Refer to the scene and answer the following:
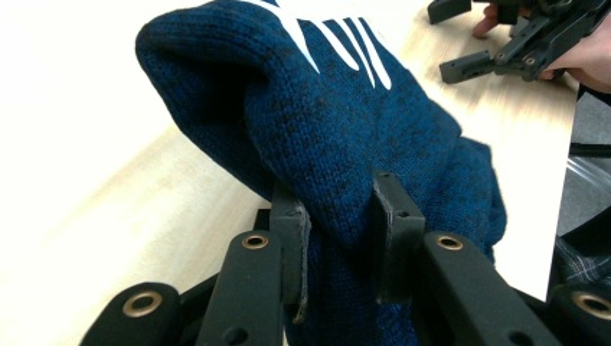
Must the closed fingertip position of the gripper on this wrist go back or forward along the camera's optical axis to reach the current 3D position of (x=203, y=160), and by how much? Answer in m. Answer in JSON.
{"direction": "forward", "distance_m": 0.096}

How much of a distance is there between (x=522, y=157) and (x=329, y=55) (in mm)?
249

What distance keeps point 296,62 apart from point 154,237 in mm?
149

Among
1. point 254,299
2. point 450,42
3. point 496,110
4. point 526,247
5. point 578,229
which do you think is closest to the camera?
point 254,299

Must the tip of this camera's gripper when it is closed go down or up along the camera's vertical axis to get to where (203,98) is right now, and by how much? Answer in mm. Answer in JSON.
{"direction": "up", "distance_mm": 28}

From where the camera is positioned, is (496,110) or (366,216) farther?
(496,110)

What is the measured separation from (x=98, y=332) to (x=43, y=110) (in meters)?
0.21

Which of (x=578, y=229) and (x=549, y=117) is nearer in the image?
(x=549, y=117)

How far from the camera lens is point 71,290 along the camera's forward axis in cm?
16.2

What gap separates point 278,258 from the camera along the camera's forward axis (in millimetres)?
66

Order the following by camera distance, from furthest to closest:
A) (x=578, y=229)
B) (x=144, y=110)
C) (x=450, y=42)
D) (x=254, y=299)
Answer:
1. (x=578, y=229)
2. (x=450, y=42)
3. (x=144, y=110)
4. (x=254, y=299)

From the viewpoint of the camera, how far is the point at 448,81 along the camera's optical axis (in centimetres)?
28.9

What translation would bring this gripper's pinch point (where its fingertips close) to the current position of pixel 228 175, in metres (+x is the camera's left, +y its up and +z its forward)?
(0.061, 0.005, 0.096)

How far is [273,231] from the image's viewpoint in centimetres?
7.8

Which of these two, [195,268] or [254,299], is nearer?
[254,299]

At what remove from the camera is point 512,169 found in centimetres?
27.1

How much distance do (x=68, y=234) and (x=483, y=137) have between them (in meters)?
0.32

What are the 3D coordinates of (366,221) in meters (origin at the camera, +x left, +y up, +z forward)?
(-0.018, -0.014, 0.089)

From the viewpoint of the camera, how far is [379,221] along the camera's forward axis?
0.275 feet

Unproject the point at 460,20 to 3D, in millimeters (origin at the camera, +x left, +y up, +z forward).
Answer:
(-177, 171, 350)

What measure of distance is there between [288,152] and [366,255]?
1.50 inches

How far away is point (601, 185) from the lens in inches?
49.59

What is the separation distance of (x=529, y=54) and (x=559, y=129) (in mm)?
110

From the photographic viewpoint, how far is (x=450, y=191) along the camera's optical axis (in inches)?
5.86

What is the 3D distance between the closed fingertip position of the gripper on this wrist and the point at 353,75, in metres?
0.05

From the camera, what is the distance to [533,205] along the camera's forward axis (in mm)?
260

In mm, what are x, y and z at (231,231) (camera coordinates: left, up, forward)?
(45, -37, 193)
